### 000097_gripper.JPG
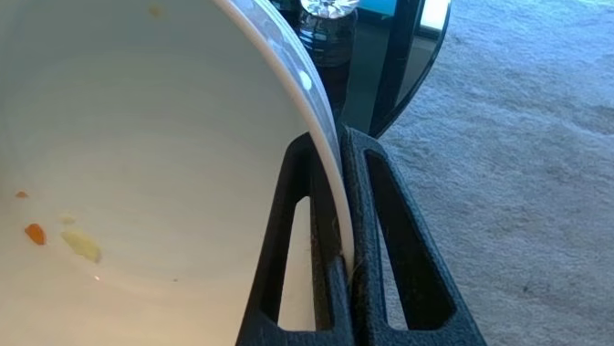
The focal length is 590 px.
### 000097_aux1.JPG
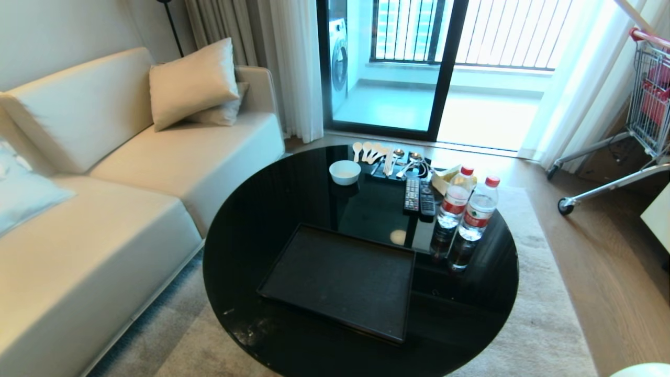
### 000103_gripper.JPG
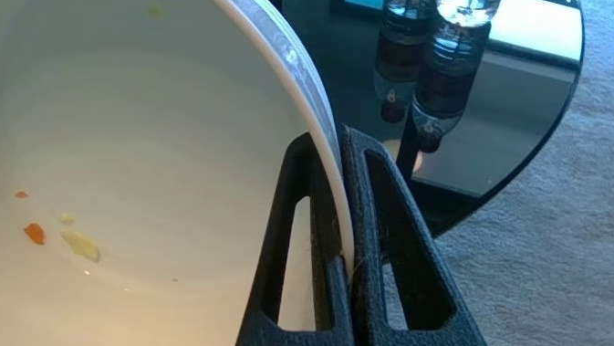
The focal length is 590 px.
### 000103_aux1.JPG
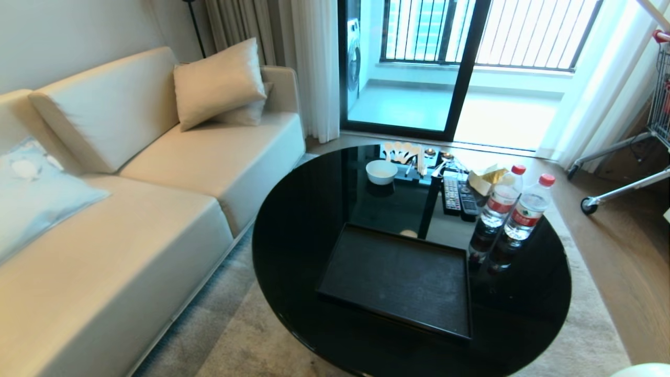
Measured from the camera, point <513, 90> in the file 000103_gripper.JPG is fifty-five centimetres away.
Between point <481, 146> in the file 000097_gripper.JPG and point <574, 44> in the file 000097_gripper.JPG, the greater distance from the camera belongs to point <574, 44> in the file 000097_gripper.JPG.
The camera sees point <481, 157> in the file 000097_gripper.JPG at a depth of one hundred eight centimetres.
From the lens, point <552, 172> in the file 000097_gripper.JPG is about one hundred five centimetres away.
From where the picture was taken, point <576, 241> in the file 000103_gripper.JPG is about ninety-six centimetres away.
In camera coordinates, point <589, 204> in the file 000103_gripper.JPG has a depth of one hundred one centimetres.
